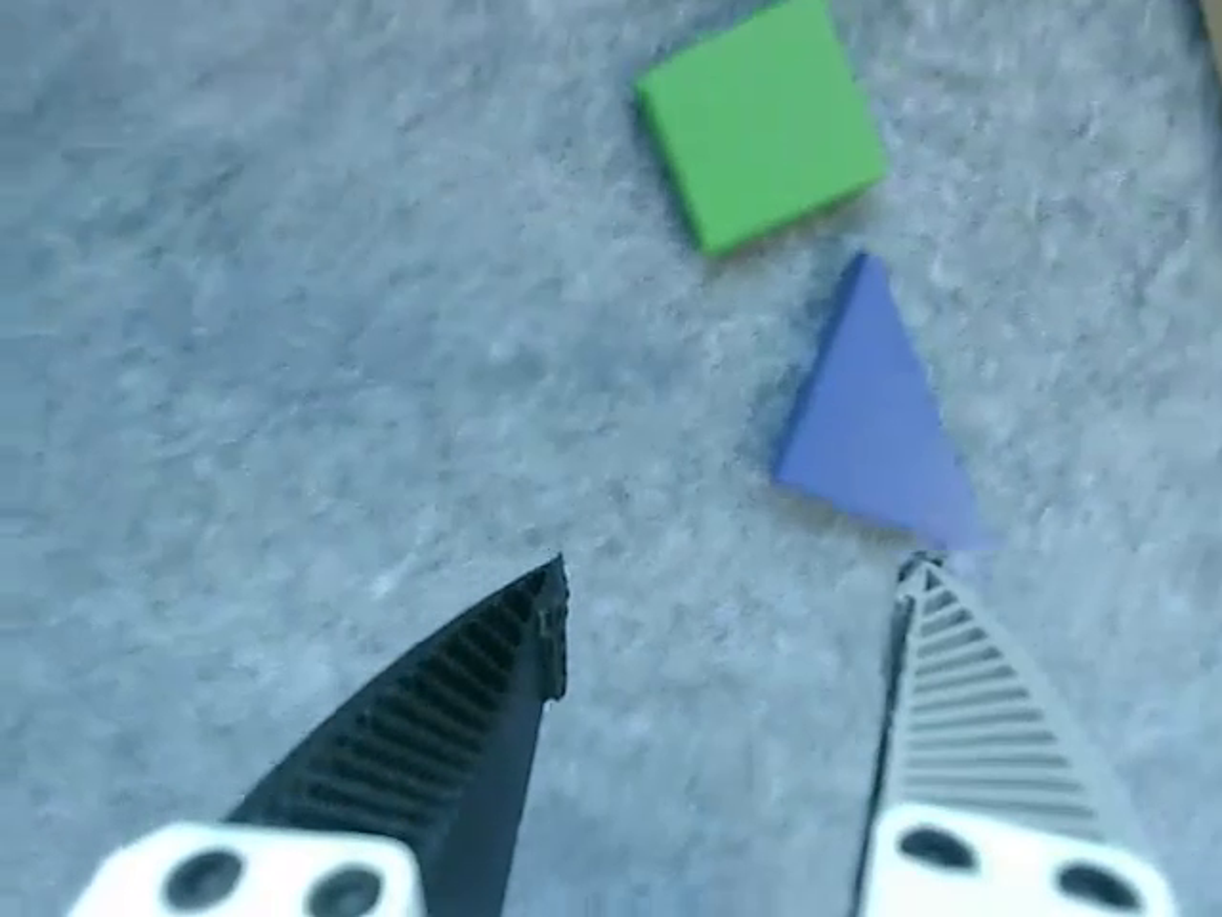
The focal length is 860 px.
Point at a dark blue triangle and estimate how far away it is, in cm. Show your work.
Position in the image: (871, 409)
Endpoints: (773, 459), (934, 395)
Span in pixels = √((934 − 773)² + (459 − 395)²) = 173 px
Actual span ≈ 3.2 cm
Depth = focal length × actual span ÷ span in pixels = 860 × 3.2 ÷ 173 = 15.9 cm
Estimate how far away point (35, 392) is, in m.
0.18
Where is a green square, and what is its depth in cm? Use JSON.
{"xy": [758, 121], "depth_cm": 15.4}
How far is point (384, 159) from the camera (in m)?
0.17
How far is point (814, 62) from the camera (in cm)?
15.1
